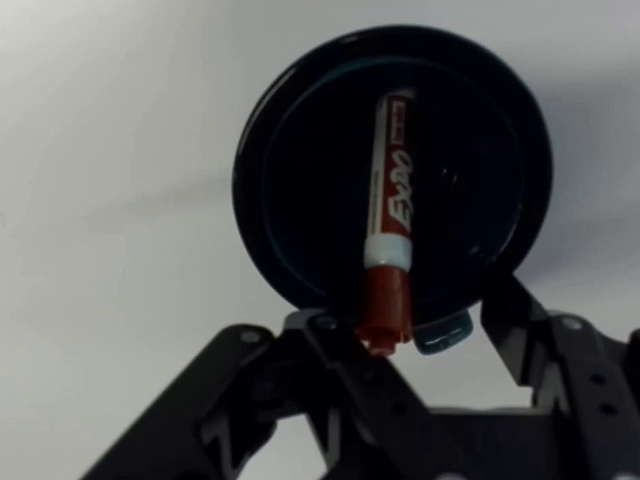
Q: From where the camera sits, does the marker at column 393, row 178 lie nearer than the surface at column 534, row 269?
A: yep
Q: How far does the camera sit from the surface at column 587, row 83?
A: around 9.4 in
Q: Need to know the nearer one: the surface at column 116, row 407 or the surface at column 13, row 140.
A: the surface at column 13, row 140
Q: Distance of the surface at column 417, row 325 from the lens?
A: around 6.9 in
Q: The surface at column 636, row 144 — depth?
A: around 9.9 in
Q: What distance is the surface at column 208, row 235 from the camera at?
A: around 10.3 in
